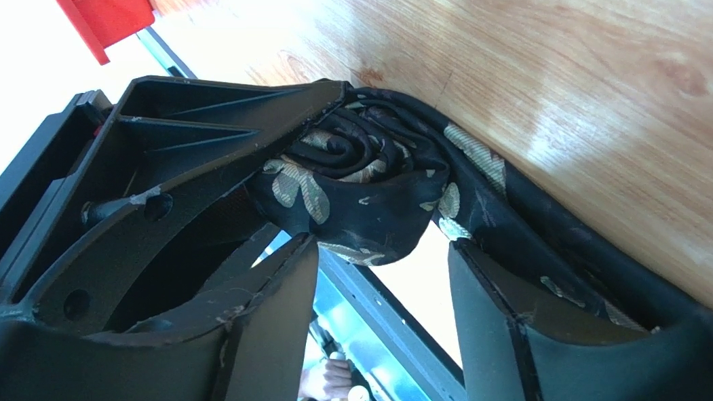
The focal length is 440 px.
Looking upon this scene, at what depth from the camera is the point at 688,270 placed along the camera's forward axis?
95mm

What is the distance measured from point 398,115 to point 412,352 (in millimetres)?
276

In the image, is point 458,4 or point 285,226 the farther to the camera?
point 285,226

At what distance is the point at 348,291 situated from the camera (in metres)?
0.45

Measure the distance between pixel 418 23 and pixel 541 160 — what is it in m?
0.05

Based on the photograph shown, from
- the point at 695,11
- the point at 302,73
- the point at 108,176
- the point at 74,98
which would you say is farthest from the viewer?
the point at 302,73

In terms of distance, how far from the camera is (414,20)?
126 millimetres

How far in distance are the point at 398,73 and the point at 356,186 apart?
0.04 meters

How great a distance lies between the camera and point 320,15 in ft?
0.57

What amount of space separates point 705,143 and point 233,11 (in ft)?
0.83

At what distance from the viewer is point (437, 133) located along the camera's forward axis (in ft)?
0.47

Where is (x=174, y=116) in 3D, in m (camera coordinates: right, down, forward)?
(-0.071, -0.033, 0.175)

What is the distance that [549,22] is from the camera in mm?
89

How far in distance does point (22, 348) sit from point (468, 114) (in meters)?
0.12

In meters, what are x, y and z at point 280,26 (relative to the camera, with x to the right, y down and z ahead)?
(-0.037, -0.085, 0.214)

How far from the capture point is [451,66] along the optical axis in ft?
0.41

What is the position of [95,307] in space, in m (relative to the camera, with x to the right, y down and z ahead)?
(-0.069, 0.028, 0.119)

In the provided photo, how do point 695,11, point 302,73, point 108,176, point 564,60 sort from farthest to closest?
point 302,73, point 108,176, point 564,60, point 695,11

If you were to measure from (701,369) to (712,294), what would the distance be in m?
0.08

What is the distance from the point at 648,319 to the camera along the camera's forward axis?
0.350 feet

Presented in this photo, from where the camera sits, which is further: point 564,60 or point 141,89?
point 141,89

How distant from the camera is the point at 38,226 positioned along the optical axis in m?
0.12
